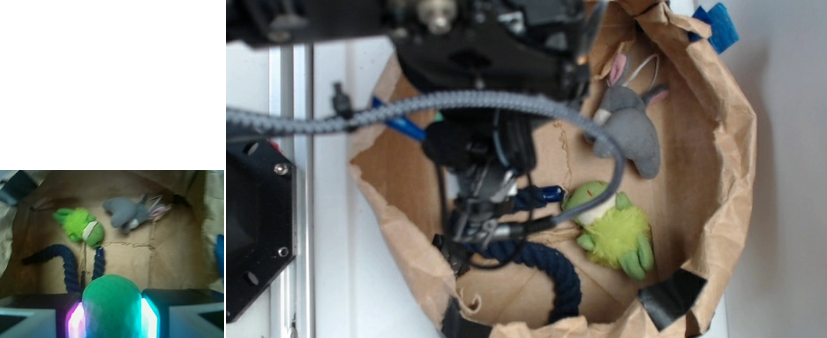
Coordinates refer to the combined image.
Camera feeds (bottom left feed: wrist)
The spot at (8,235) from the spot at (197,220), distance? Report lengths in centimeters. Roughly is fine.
24 cm
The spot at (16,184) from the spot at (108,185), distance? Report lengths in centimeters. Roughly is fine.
12 cm
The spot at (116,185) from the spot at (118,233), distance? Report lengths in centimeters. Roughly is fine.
7 cm
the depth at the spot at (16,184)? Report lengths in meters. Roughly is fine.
0.11 m
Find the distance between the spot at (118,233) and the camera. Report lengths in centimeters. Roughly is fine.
20 cm
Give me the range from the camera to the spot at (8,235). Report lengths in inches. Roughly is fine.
5 in
